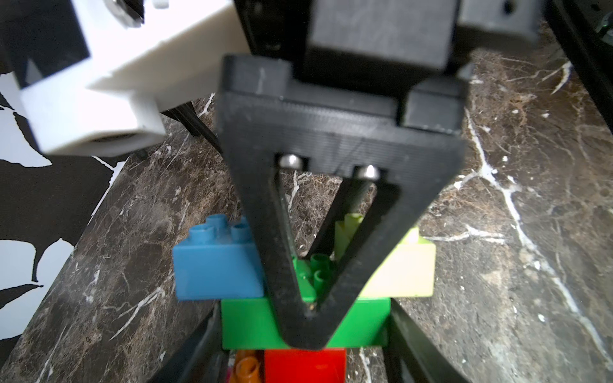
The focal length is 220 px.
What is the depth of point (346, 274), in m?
0.069
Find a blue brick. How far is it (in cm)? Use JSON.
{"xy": [218, 265], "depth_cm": 7.5}
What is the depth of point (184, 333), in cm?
24.5
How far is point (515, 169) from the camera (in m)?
0.228
